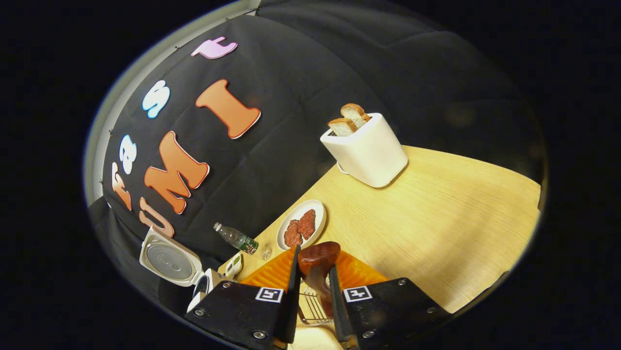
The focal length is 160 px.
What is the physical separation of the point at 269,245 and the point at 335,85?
772 mm

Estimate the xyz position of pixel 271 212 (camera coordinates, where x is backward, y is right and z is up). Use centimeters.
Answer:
(-67.1, -18.9, -17.6)

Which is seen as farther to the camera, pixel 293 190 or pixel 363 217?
pixel 293 190

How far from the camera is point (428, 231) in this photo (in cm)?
18.3

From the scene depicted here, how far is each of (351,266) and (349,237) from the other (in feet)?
0.718

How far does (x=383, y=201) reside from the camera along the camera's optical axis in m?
0.313

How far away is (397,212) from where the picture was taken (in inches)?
10.31

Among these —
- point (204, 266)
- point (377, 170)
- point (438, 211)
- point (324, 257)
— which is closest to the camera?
point (324, 257)

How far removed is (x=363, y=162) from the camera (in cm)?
29.5

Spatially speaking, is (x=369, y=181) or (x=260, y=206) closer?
(x=369, y=181)

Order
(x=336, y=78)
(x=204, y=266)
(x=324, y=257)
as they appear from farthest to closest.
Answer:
(x=204, y=266), (x=336, y=78), (x=324, y=257)

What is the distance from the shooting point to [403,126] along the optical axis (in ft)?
1.942

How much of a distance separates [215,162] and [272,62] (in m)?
0.528

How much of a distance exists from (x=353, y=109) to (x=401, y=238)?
293mm

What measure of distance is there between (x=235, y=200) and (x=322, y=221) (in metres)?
0.429

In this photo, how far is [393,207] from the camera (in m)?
0.278

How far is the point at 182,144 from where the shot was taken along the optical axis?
46.5cm

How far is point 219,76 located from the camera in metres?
0.419

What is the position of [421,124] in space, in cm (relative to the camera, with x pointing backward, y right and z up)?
(-50.6, 45.6, 25.6)

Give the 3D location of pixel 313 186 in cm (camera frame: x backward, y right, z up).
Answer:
(-64.0, 0.1, -3.8)

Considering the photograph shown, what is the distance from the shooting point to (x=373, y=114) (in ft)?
0.917

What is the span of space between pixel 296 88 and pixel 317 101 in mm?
108

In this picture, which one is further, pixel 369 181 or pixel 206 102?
pixel 206 102
